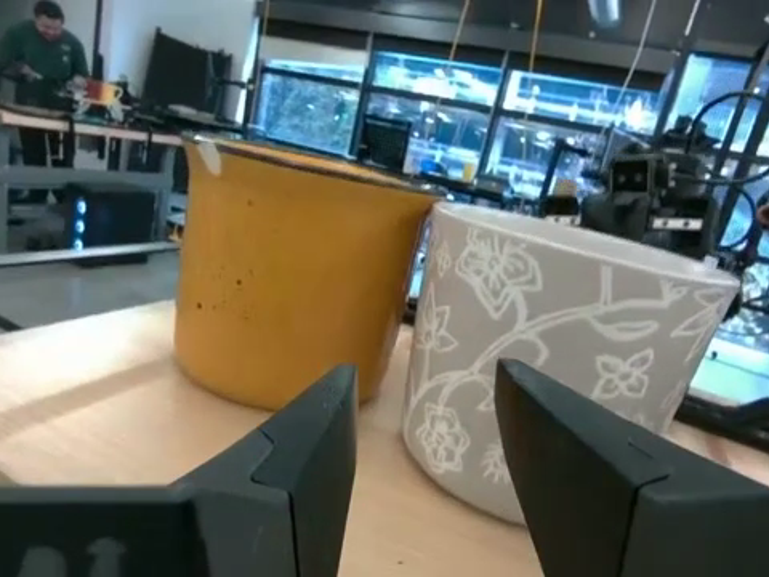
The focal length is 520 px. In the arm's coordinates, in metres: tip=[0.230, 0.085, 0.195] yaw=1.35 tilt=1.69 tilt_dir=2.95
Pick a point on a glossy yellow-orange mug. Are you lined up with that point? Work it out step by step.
Glossy yellow-orange mug: at (301, 231)
Spot straight below the gripper: below the picture
Gap right in the picture: about -0.042 m
Gap up in the picture: about 0.082 m
Picture right, in the arm's axes = (cos(yaw), sin(yaw)) = (cos(1.35), sin(1.35)) = (0.219, 0.976)
Picture up, in the arm's axes = (-sin(yaw), cos(yaw)) = (-0.976, 0.219)
Move = gap right * picture right + gap up * picture up = -0.042 * (0.219, 0.976) + 0.082 * (-0.976, 0.219) = (-0.089, -0.023) m
Goal = tip + move = (0.230, 0.085) + (-0.089, -0.023) = (0.141, 0.062) m
Length of the move = sqrt((-0.089)^2 + (-0.023)^2) = 0.092 m
Lined up (within 0.02 m)? 0.092 >= 0.02, so no
